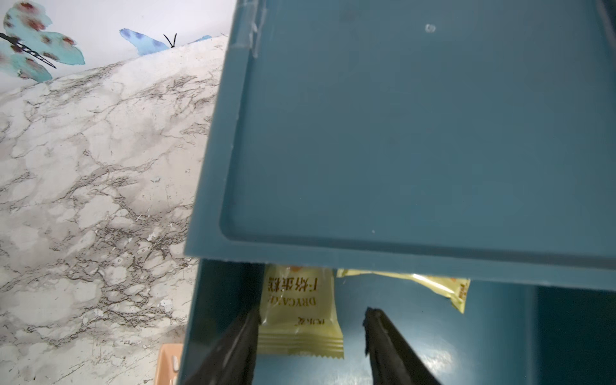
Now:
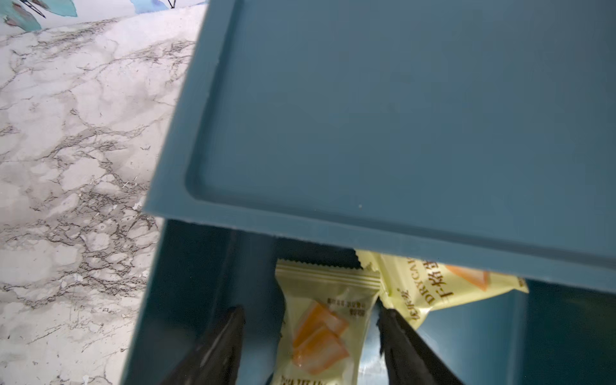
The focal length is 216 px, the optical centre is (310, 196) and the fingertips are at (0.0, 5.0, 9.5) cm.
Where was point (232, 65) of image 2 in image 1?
[252, 116]
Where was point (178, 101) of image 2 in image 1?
[206, 153]
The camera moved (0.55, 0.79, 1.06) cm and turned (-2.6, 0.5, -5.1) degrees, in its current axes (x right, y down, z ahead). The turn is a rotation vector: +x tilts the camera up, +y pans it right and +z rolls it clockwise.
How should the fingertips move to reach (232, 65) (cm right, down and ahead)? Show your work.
Match in image 1: (252, 116)
Lens distortion: small
Corrected for the turn = (252, 116) rotated by (2.6, -0.5, 5.1) degrees = (257, 99)
Shift in y = 99 - 65 = 34 px
Pixels from centre = 99 - 196 = -97 px
Depth = (focal length · move down - pixels from centre · move ahead) / shift = (216 · 0.79 - (-97) · 1.06) / 34 = (170.64 - (-102.82)) / 34 = 273.46 / 34 = 8.0 cm
Right of the camera ≈ -2.9 cm
Down from the camera ≈ -4.6 cm
Offset = (right, down, depth) - fingertips = (-2.9, -4.6, 8.0) - (0.0, 5.0, 9.5) = (-2.9, -9.6, -1.5) cm
Would the fingertips close on that exact spot? no
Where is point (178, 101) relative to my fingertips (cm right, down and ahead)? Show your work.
Match in image 1: (206, 153)
Lens distortion: small
Corrected for the turn = (206, 153) rotated by (2.6, -0.5, 5.1) degrees = (207, 133)
Shift in y = 133 - 101 = 32 px
Pixels from centre = 133 - 196 = -63 px
Depth = (focal length · move down - pixels from centre · move ahead) / shift = (216 · 0.79 - (-63) · 1.06) / 32 = (170.64 - (-66.78)) / 32 = 237.42 / 32 = 7.4 cm
Right of the camera ≈ -4.6 cm
Down from the camera ≈ -3.1 cm
Offset = (right, down, depth) - fingertips = (-4.6, -3.1, 7.4) - (0.0, 5.0, 9.5) = (-4.6, -8.1, -2.1) cm
Would the fingertips close on that exact spot? no
